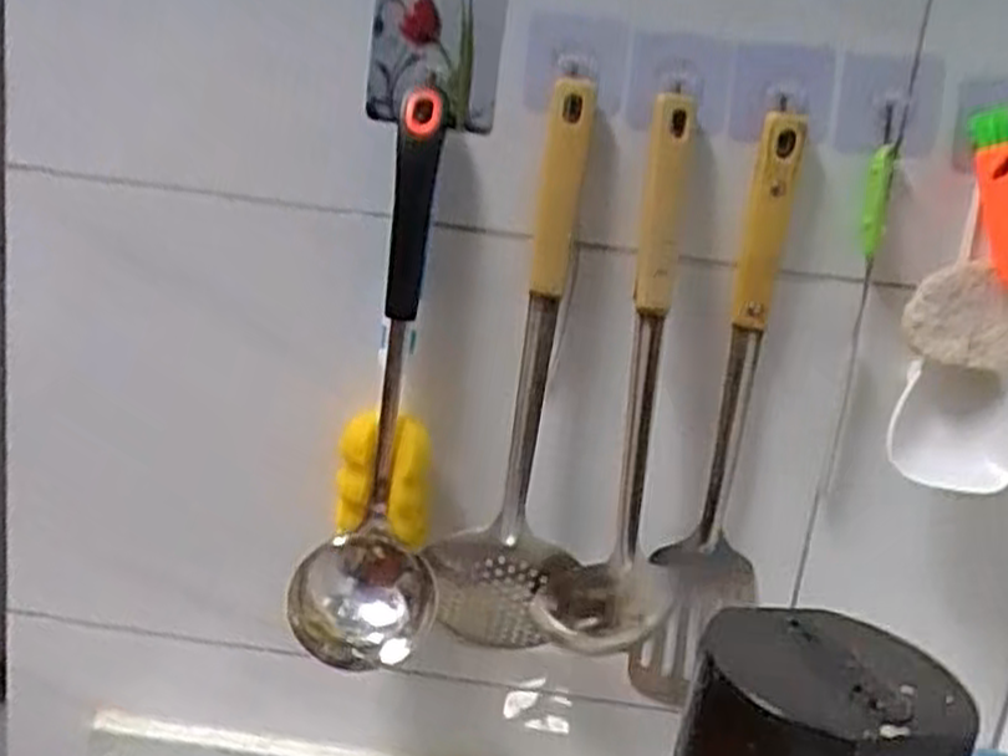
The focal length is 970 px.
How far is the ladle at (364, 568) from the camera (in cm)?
55.1
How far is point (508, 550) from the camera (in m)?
0.555
